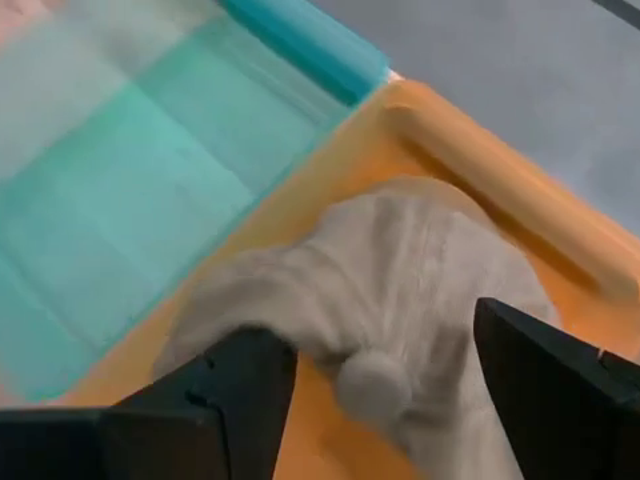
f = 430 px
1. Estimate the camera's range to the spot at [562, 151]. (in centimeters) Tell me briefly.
Relative to the camera, the spot at [562, 151] sits at a depth of 122.6 centimeters.
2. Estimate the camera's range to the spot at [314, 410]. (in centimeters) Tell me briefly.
Relative to the camera, the spot at [314, 410] sits at a depth of 25.1 centimeters.
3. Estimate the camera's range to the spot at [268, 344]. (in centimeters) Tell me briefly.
Relative to the camera, the spot at [268, 344] sits at a depth of 8.1 centimeters.
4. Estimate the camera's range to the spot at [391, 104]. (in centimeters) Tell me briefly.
Relative to the camera, the spot at [391, 104] sits at a depth of 25.0 centimeters.
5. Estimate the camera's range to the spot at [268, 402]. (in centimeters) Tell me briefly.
Relative to the camera, the spot at [268, 402] sits at a depth of 8.0 centimeters.
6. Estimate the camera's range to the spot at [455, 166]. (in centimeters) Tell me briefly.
Relative to the camera, the spot at [455, 166] sits at a depth of 26.1 centimeters.
